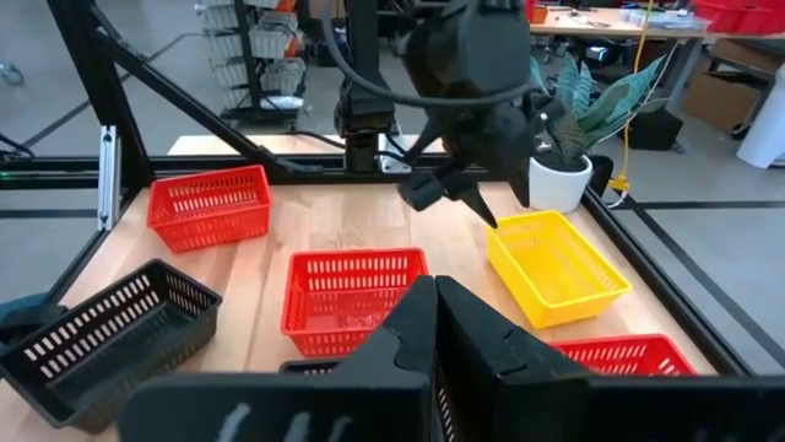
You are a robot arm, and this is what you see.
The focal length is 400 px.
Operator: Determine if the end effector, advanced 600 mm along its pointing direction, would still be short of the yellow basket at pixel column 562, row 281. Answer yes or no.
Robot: No.
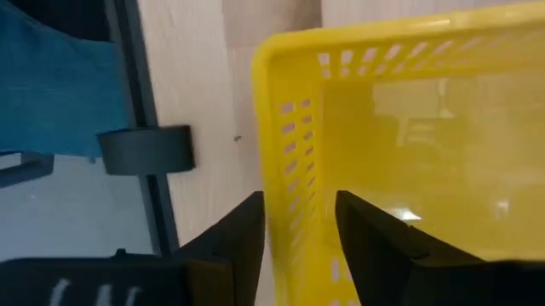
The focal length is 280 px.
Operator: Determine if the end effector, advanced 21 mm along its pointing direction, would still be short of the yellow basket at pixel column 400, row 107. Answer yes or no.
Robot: Yes.
